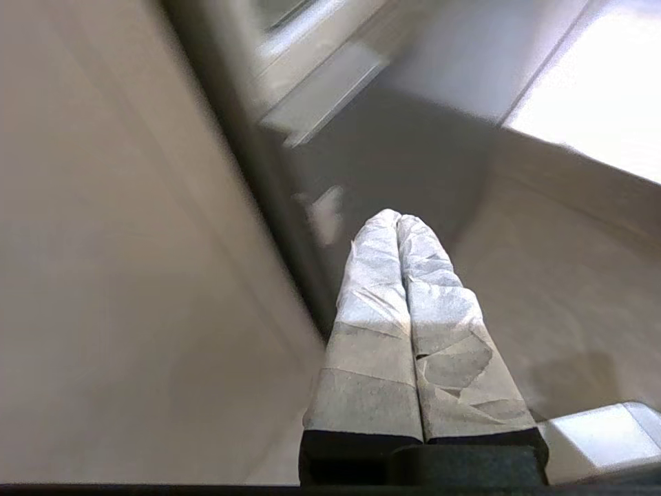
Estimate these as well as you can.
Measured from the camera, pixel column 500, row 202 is 49.8 in away.
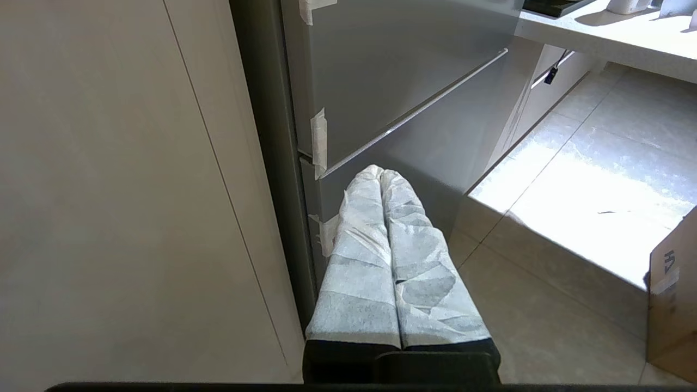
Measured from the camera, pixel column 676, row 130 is 72.0 in away.
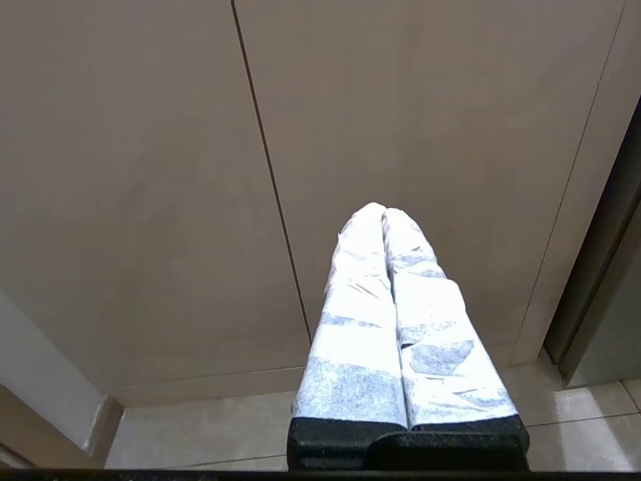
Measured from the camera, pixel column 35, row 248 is 28.9 in away.
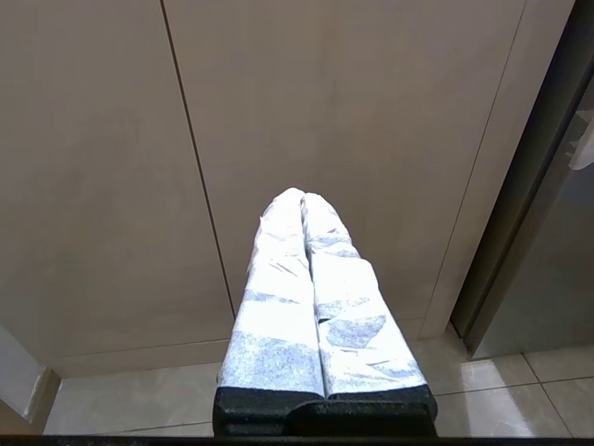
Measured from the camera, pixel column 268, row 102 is 22.9 in away.
